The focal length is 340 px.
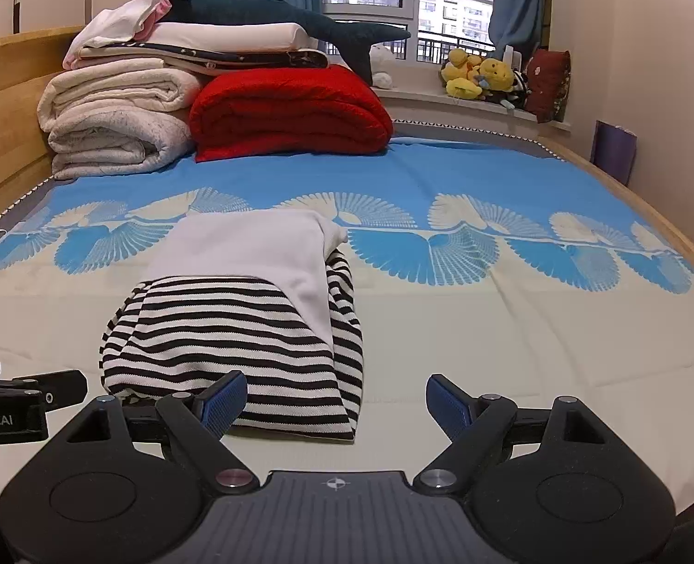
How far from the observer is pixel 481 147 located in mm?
1101

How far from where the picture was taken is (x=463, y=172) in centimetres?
86.4

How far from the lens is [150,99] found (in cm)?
79.3

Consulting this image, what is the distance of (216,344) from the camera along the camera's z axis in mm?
280

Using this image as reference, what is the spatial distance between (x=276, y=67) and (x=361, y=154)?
1.201ft

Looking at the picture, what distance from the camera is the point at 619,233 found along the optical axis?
0.66 m

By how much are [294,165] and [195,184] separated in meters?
0.26

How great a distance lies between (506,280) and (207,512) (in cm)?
50.9

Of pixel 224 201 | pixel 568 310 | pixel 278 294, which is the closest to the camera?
pixel 278 294

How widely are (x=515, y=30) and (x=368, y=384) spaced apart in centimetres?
211.6

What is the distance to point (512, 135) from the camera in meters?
1.36

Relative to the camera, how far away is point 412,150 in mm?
1002

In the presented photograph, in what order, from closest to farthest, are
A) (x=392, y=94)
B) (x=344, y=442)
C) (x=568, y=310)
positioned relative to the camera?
(x=344, y=442)
(x=568, y=310)
(x=392, y=94)

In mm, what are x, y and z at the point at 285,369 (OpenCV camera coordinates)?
(-53, 75, 285)

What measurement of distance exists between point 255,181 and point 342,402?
1.990ft

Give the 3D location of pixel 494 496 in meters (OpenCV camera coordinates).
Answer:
(0.026, 0.037, 0.048)

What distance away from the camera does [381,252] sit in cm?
52.7

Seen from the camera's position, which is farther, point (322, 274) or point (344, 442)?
point (322, 274)

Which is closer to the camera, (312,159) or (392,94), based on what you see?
(312,159)

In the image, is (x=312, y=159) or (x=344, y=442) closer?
(x=344, y=442)

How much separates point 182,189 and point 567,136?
5.361 feet

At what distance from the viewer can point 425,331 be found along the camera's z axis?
1.276ft

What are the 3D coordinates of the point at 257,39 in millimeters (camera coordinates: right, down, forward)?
(-248, -698, 788)
